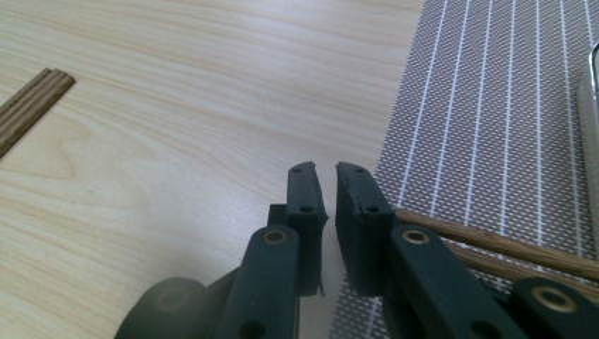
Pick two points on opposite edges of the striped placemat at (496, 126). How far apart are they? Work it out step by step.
Physical size ≈ 8.2 cm
Endpoints: (390, 124), (578, 128)
Size in pixels = √((578 − 390)² + (128 − 124)²) = 188 px
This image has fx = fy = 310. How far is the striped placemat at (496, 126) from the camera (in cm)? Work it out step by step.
Depth = focal length × physical size / size in pixels = 310 × 8.2 / 188 = 13.5 cm
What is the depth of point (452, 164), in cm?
12.9
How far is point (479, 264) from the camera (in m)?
0.09
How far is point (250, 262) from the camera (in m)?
0.06
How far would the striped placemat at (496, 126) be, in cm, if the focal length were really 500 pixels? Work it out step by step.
Depth = focal length × physical size / size in pixels = 500 × 8.2 / 188 = 21.8 cm
